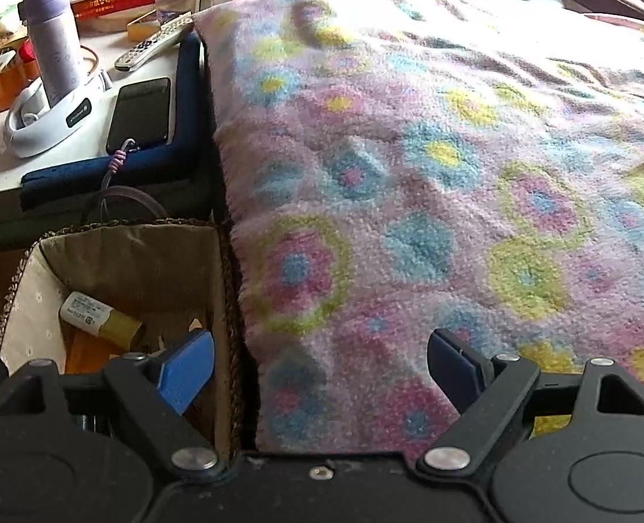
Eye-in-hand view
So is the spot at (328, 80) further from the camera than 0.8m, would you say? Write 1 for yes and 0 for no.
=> 0
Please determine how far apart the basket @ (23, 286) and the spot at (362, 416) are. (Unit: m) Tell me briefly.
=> Around 0.287m.
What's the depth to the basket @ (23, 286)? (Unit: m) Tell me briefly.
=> Somewhere near 0.296m.
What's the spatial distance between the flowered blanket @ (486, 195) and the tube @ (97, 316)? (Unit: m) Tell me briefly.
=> Roughly 0.322m.
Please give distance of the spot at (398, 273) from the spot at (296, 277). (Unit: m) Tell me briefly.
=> About 0.058m, straight-line.
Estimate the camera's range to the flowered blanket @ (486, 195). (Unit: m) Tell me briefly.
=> The camera is 0.270m from the flowered blanket @ (486, 195).
